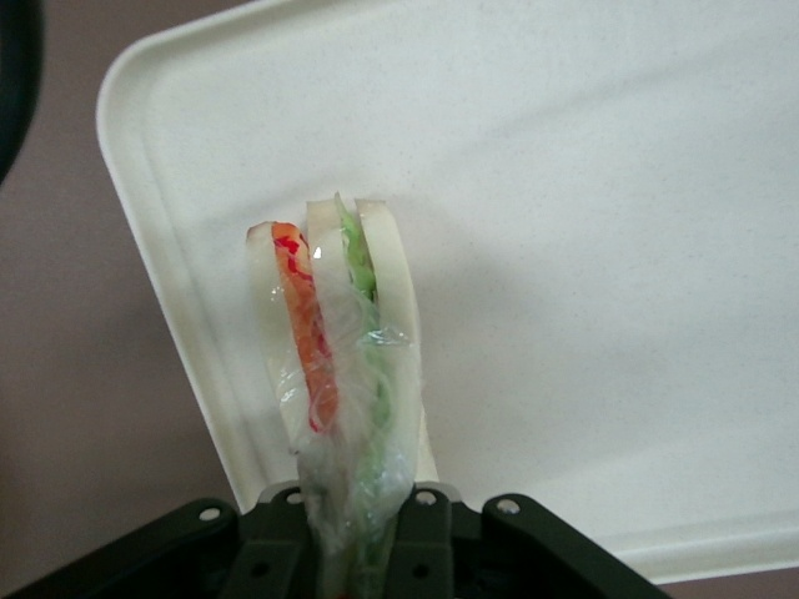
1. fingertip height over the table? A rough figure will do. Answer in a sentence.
The drop is 0.05 m.
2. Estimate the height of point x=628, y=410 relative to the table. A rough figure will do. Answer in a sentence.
Its height is 0.00 m.
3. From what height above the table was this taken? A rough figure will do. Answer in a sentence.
It's 0.20 m up.
